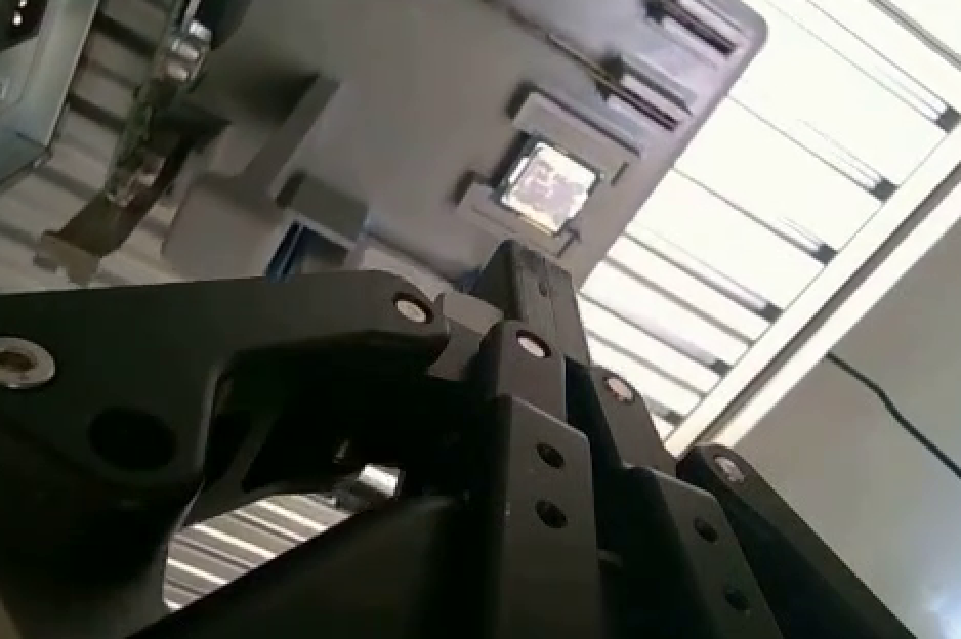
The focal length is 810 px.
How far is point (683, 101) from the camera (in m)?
0.341
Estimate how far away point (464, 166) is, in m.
0.360
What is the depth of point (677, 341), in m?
0.418
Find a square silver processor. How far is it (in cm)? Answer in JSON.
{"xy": [548, 187], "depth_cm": 35.2}
